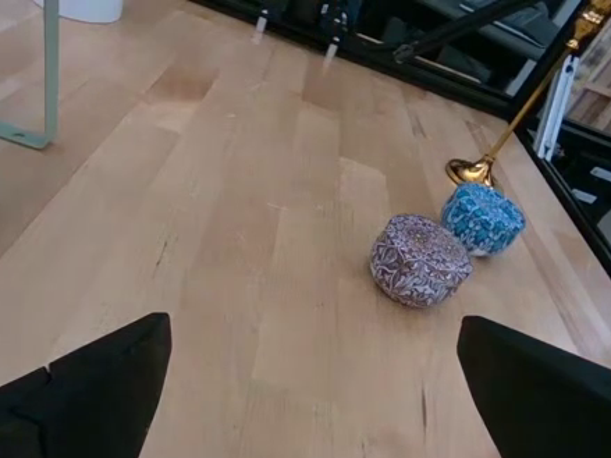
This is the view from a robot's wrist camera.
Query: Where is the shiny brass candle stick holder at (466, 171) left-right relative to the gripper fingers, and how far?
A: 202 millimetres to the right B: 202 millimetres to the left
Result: A: 202 millimetres to the right
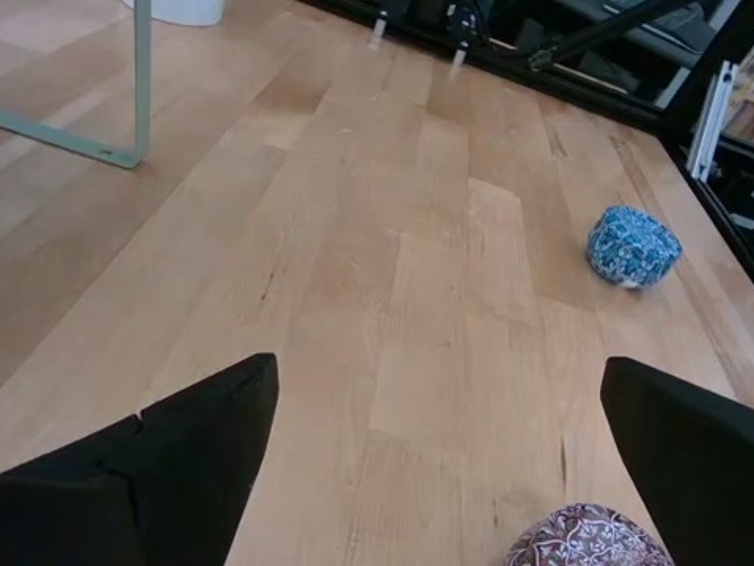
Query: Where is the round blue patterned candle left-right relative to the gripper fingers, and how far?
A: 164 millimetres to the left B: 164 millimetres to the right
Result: B: 164 millimetres to the right
